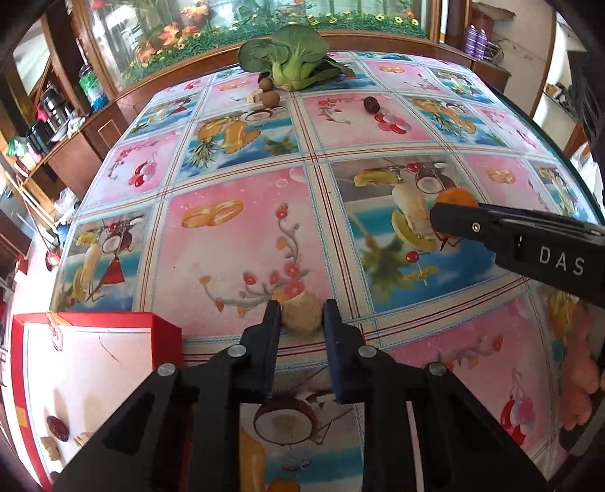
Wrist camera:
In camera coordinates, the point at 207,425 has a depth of 1.8 inches.
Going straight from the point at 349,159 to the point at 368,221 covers 2.5 inches.
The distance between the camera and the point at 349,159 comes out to 7.1 inches.
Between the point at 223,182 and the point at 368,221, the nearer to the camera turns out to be the point at 368,221.
